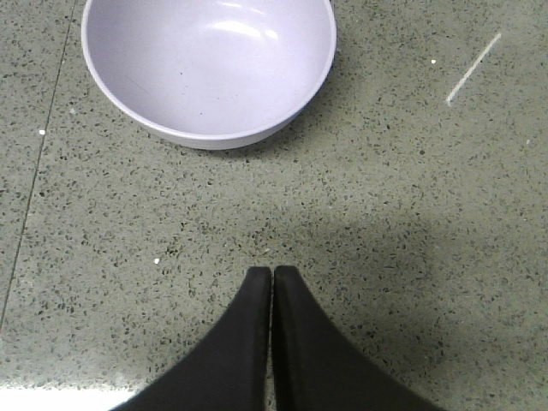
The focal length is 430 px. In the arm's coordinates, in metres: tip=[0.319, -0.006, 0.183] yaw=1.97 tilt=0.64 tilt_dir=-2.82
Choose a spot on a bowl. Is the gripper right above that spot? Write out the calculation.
Bowl: pixel (214, 74)
Spot straight below the gripper: (255, 302)
Gap right in the image ≈ -0.029 m
Gap up in the image ≈ 0.140 m
Image right, in the arm's axes = (cos(yaw), sin(yaw)) = (cos(1.97), sin(1.97)) = (-0.389, 0.921)
Image up, in the arm's axes = (-sin(yaw), cos(yaw)) = (-0.921, -0.389)
Move = gap right × image right + gap up × image up = -0.029 × (-0.389, 0.921) + 0.140 × (-0.921, -0.389) = (-0.118, -0.081) m
New position = tip + move = (0.319, -0.006) + (-0.118, -0.081) = (0.201, -0.087) m
Length of the move = √((-0.118)² + (-0.081)²) = 0.143 m
Lined up (within 0.02 m)? 0.143 ≥ 0.02, so no
